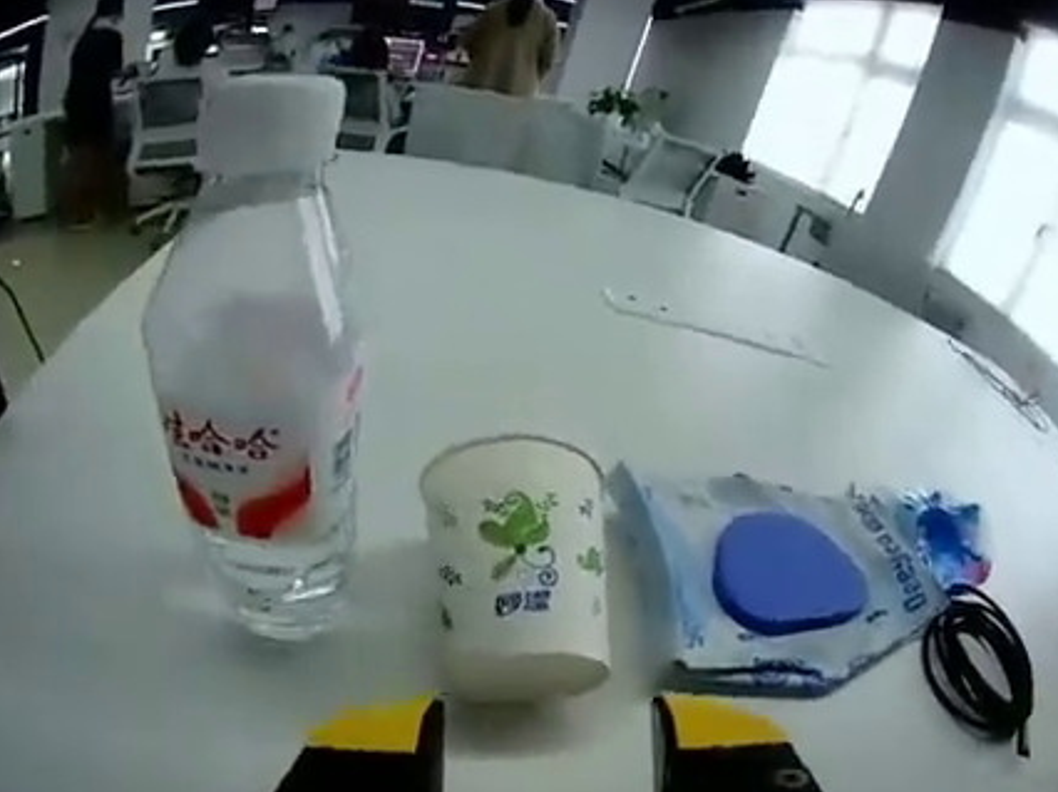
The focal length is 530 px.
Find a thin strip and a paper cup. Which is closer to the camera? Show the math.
Thin strip: pixel (709, 326), depth ≈ 51.2 cm
Paper cup: pixel (517, 567), depth ≈ 15.4 cm
Comparison: 15.4 < 51.2
Closer to the camera: paper cup
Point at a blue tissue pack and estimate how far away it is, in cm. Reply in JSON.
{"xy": [944, 532], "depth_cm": 32.8}
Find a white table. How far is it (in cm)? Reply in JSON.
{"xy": [560, 304], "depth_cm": 44.8}
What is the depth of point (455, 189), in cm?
68.6
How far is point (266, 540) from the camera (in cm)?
12.6
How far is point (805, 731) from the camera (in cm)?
19.5
